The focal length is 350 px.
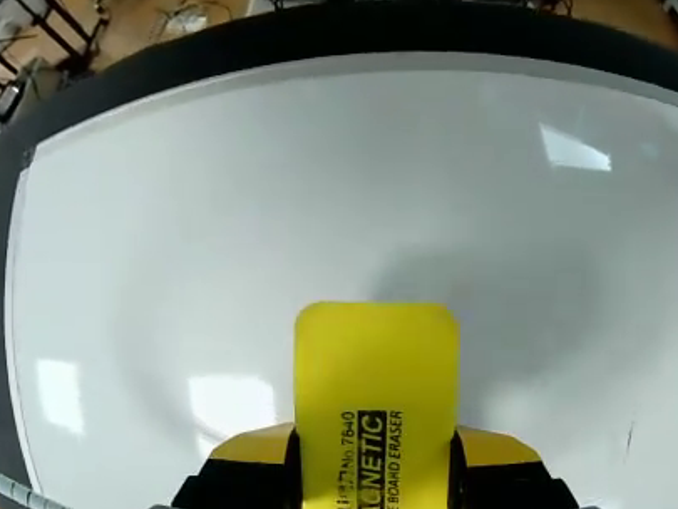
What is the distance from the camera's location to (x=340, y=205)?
0.174 m

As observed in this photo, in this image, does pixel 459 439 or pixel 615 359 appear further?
pixel 615 359

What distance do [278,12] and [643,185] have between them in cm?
27.2

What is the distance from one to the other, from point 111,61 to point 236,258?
71.21 inches

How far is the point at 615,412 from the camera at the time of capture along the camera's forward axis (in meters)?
0.135

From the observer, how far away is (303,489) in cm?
8.4

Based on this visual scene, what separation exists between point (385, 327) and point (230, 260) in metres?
0.109

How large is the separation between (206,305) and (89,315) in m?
0.093

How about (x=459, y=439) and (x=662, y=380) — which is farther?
(x=662, y=380)

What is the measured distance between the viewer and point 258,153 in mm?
186

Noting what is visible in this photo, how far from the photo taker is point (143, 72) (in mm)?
216

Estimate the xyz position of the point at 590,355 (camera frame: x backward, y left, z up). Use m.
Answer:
(-0.144, -0.130, -0.051)

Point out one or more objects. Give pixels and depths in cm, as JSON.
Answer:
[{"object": "yellow eraser", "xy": [375, 372], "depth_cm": 9.1}]

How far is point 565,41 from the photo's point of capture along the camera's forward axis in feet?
0.587

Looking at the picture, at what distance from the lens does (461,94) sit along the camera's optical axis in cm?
17.9

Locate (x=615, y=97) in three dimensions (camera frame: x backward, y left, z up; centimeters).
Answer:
(-16.7, -18.2, 11.2)

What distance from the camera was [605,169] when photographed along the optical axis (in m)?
0.160
